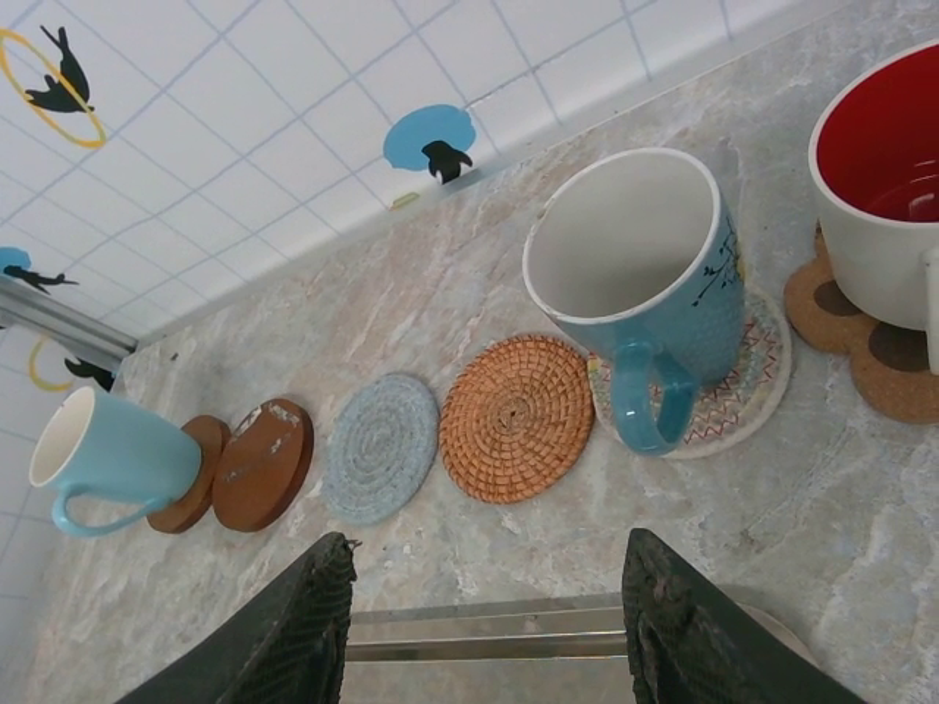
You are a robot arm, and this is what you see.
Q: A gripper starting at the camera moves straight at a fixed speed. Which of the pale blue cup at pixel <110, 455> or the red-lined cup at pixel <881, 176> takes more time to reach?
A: The pale blue cup
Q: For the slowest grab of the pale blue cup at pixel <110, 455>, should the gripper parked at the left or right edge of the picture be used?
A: Right
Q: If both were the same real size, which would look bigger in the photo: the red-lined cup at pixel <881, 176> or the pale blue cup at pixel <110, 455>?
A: The red-lined cup
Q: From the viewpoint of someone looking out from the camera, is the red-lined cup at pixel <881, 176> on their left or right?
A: Right
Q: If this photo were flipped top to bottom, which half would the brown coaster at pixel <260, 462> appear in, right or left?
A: Left
